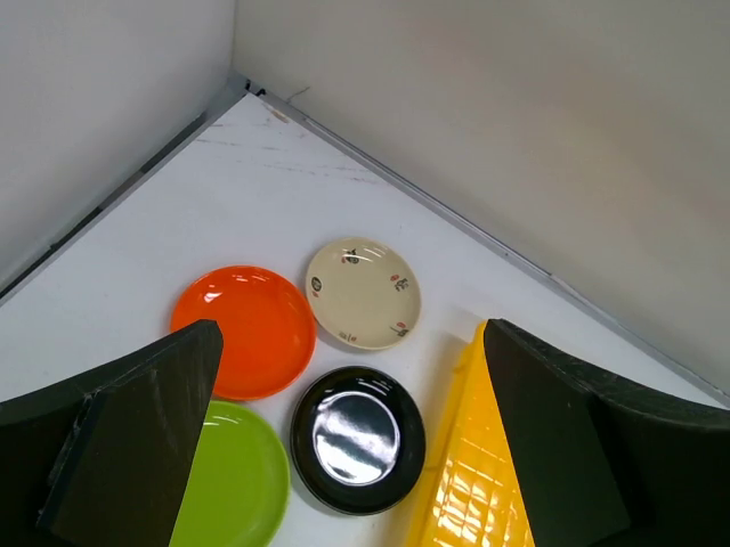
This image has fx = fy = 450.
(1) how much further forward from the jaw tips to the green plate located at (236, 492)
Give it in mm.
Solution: 24
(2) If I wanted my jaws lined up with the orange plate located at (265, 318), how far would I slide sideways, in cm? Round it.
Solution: left: 11
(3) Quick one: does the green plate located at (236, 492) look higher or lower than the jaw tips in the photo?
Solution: lower
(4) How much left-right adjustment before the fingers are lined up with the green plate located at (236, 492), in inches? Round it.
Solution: left: 5
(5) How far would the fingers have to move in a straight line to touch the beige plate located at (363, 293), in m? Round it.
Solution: 0.41
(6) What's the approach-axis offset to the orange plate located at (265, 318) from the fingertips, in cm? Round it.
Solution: 20
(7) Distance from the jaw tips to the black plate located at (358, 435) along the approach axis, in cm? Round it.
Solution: 9
